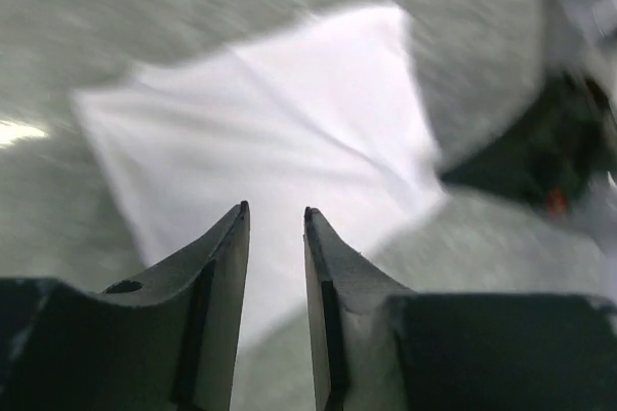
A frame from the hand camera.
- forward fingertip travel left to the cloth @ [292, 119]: 16.0 cm.
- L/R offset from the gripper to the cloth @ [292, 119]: 0.4 cm right.
